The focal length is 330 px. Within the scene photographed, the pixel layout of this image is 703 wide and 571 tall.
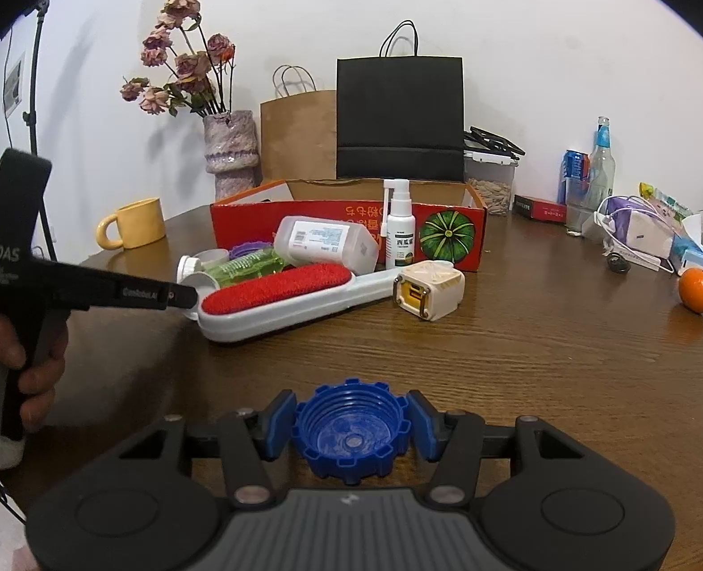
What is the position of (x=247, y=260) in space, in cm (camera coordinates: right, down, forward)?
(-9.9, -2.5, 30.8)

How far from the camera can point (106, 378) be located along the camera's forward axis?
19.3 centimetres

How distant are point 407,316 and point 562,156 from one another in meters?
0.655

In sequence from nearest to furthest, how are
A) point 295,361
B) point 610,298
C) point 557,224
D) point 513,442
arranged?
point 513,442, point 295,361, point 610,298, point 557,224

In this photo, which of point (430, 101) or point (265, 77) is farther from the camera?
point (265, 77)

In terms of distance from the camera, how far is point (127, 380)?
7.62 inches

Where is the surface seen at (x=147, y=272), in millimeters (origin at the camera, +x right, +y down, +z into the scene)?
(-274, -23, 388)

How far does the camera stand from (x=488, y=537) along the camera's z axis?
0.129 ft

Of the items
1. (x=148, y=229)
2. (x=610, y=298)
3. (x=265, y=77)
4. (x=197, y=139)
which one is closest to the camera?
(x=610, y=298)

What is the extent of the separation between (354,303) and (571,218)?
53.1 cm

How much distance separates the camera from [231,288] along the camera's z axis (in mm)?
250

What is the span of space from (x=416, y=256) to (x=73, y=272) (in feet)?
1.002

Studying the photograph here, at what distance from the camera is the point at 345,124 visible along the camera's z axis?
0.621m

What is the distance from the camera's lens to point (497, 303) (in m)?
0.281

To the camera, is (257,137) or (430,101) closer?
(430,101)

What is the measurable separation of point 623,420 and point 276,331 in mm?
254

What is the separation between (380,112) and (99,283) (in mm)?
594

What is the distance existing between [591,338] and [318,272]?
23.8cm

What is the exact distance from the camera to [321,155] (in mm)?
686

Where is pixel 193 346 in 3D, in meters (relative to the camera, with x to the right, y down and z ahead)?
(-0.122, 0.045, 0.233)

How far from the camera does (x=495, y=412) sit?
0.543 ft

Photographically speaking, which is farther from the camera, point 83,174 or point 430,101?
point 83,174

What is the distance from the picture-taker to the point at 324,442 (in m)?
0.120
